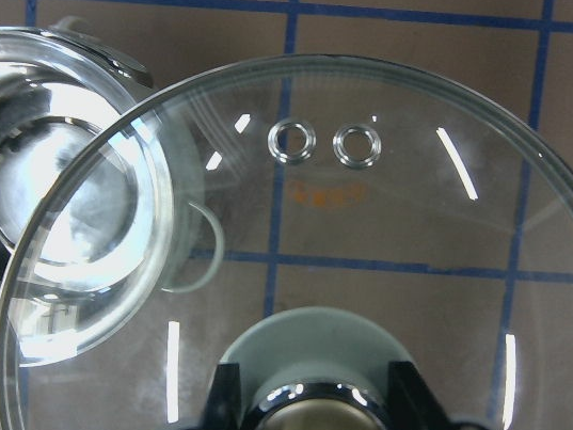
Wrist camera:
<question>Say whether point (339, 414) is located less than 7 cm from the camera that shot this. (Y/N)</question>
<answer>N</answer>
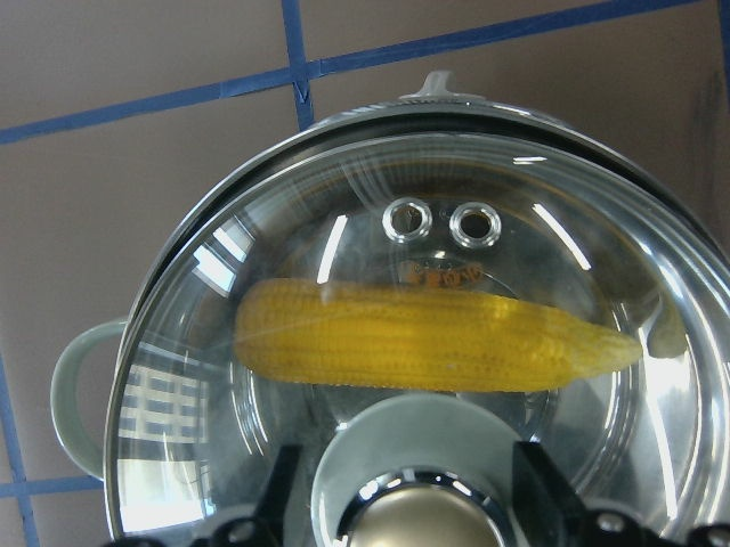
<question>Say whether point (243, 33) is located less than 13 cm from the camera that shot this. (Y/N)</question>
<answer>N</answer>
